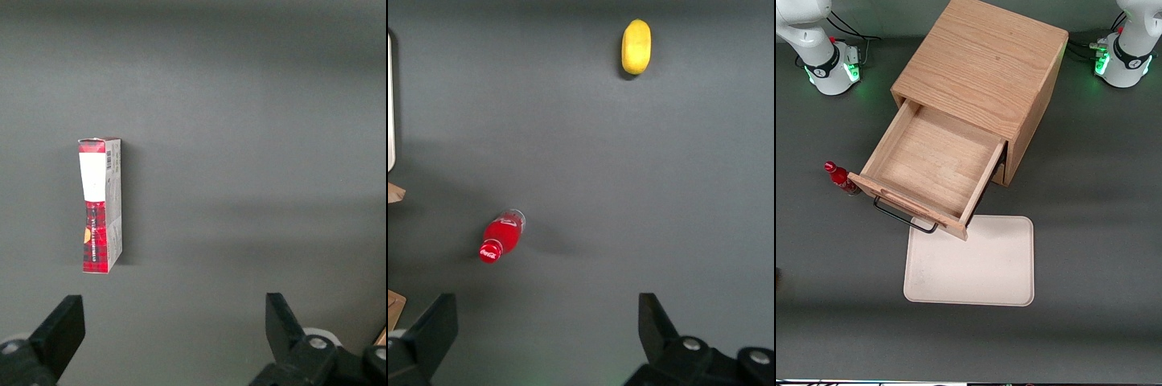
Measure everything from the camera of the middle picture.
Question: Estimate depth: point (x=678, y=84). Give it in inches. Format: JSON
Answer: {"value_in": 23.1}

Question: What is the depth value of point (x=545, y=274), in inches? Format: JSON
Answer: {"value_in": 23.8}

Question: Need to know the nearer one: point (x=443, y=331) or point (x=617, y=261). Format: JSON
Answer: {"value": "point (x=443, y=331)"}

Question: What's the depth of point (x=639, y=24) in this frame, in inches? Format: JSON
Answer: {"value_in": 21.3}

Question: How far away does point (x=483, y=87) sit from the point where this was shot, in inches? Format: JSON
Answer: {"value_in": 21.8}

Question: What's the camera's distance to point (x=389, y=97), in inches? Format: JSON
Answer: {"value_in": 21.2}

